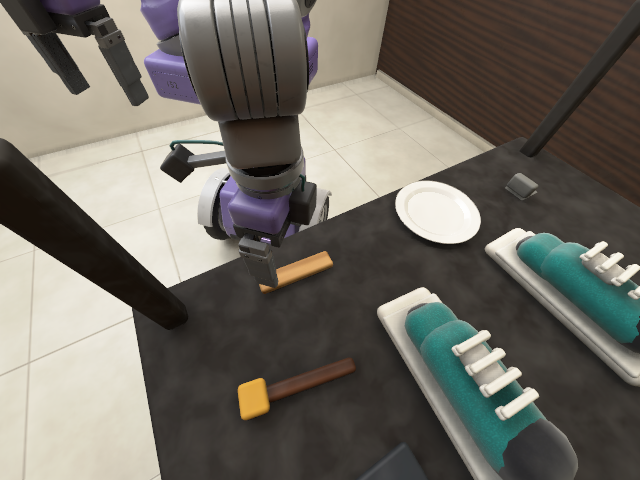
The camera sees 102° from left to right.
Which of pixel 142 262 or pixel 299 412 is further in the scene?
pixel 142 262

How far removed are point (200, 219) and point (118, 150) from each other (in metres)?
1.202

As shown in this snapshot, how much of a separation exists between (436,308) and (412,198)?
0.275 meters

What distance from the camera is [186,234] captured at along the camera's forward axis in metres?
1.409

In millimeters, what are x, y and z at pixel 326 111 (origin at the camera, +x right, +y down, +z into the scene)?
(54, -1071, 2166)

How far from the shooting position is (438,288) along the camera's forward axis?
0.444 metres

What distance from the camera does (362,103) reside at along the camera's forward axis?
225.9cm

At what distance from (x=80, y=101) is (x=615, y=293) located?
8.175 ft

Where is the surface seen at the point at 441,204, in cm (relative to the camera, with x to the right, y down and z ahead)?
(25.7, -7.5, 55.0)

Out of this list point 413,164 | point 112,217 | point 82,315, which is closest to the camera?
point 82,315

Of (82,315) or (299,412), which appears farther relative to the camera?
(82,315)

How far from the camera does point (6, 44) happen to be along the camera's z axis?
1336 mm

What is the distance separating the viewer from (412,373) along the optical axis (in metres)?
0.356

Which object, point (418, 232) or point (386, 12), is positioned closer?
point (418, 232)

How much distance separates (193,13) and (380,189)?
1.597 m

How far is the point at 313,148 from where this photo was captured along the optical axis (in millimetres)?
1876

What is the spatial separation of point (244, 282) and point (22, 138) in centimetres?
222.0

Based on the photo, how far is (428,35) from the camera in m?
1.967

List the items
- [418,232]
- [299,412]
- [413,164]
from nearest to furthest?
[299,412] → [418,232] → [413,164]

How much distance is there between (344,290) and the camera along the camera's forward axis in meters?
0.436

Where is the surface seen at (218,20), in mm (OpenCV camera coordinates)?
(-55, -119, 141)

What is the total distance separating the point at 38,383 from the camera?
0.993 meters

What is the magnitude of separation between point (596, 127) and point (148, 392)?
6.998 ft
